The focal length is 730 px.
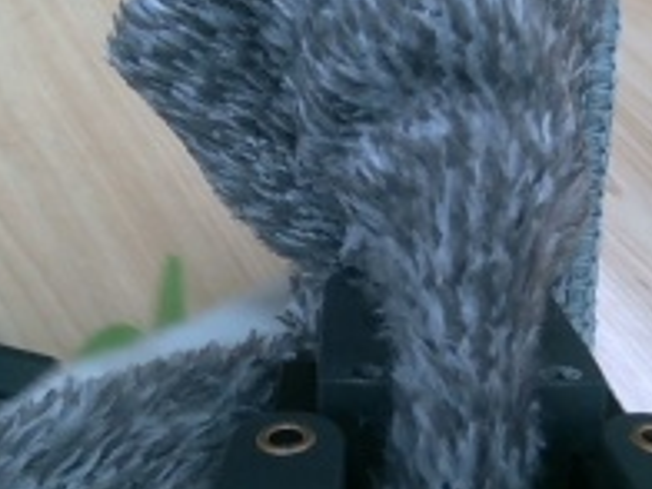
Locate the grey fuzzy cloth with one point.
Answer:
(417,134)

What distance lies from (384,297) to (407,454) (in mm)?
18

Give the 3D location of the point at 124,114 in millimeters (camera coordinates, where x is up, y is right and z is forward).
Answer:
(46, -71, 264)

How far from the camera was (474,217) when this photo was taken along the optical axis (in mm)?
79

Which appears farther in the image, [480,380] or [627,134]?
[627,134]

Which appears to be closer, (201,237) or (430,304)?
(430,304)

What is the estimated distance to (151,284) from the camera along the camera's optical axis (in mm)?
235

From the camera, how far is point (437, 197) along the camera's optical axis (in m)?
0.08

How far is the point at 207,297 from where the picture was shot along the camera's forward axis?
0.23 m

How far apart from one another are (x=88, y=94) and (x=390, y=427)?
0.23m

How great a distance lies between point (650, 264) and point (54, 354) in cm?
18.3

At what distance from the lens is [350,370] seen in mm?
80

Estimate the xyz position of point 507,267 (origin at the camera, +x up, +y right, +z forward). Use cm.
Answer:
(-0.3, 2.0, 7.8)

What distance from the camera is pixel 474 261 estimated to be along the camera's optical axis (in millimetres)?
78

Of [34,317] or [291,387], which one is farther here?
[34,317]

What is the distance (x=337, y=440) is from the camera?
71 mm

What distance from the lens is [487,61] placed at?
8.2cm
